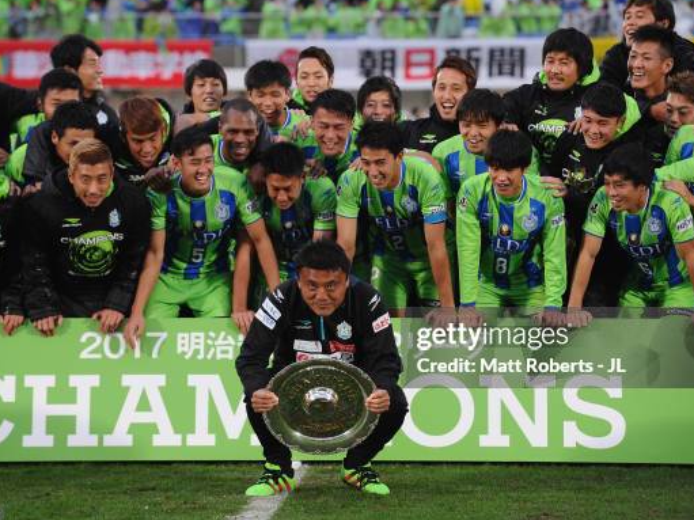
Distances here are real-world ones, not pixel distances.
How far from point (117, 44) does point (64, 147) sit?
3088cm

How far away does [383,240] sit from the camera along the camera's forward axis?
16.9 metres

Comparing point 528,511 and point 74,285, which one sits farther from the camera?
point 74,285

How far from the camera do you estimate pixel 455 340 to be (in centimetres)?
1548

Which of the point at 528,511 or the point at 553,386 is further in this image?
the point at 553,386

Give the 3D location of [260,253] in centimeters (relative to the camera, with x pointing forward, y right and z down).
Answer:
(1622, -53, -4)

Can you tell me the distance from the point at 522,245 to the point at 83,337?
2695 mm

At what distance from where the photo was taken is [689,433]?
49.4 feet

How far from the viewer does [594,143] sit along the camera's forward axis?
16.4 m

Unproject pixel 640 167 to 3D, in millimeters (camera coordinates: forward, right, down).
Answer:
(15365, 1694, -533)

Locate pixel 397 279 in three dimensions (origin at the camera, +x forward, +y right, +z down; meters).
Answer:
(17.03, 0.32, 0.12)

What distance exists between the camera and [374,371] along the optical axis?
1333 centimetres

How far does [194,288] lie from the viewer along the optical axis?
55.0 feet

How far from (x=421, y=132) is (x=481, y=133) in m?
1.66

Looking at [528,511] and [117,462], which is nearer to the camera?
[528,511]

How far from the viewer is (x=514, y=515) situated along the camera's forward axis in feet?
40.9

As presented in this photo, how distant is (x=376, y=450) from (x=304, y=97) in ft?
20.0

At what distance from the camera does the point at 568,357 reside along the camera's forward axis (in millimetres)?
15308

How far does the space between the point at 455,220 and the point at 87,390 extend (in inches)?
107

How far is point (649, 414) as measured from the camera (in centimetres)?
1508

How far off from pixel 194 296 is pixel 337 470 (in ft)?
7.52
